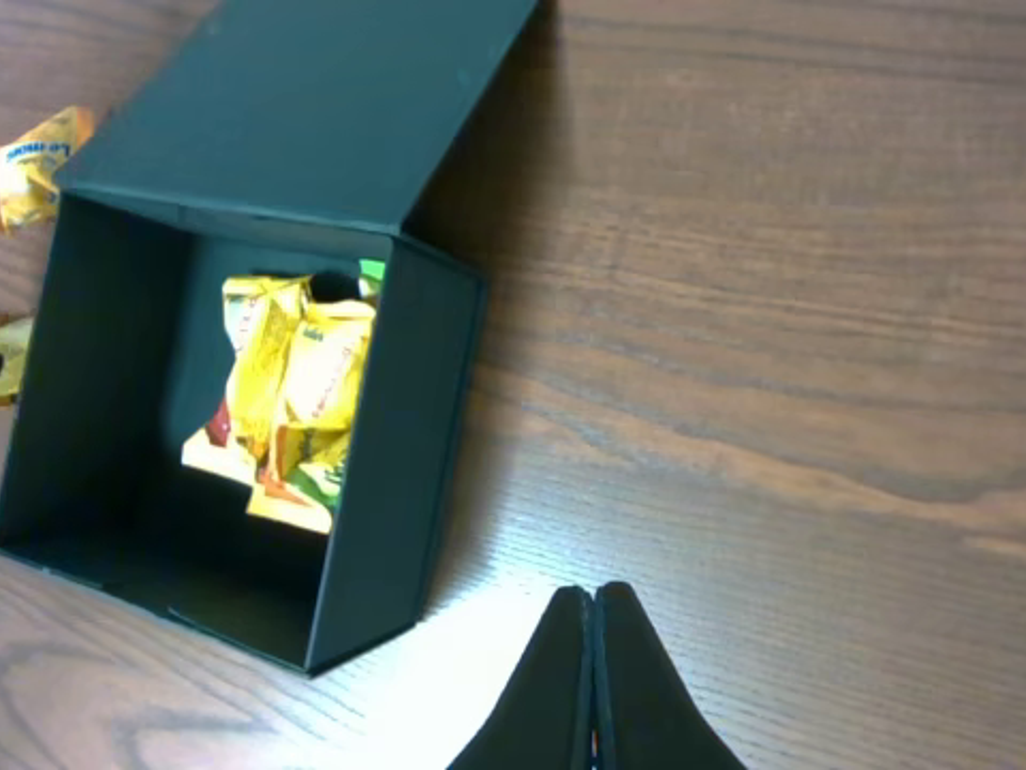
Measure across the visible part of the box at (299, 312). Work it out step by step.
True size: about 21.2 cm
Edges: (49, 265), (474, 346)
Apparent size = sqrt((474 - 49)^2 + (346 - 265)^2) = 433 px
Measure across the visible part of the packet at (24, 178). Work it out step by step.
True size: about 7.7 cm
Edges: (2, 229), (53, 116)
Apparent size = sqrt((53 - 2)^2 + (229 - 116)^2) = 124 px
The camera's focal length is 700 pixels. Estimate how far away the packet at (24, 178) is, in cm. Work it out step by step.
Distance = focal length * true size / apparent size = 700 * 7.7 / 124 = 43.5 cm
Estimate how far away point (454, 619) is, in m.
0.344
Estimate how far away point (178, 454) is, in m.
0.399
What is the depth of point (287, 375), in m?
0.340
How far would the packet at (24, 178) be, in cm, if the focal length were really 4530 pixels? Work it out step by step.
Distance = focal length * true size / apparent size = 4530 * 7.7 / 124 = 281.3 cm
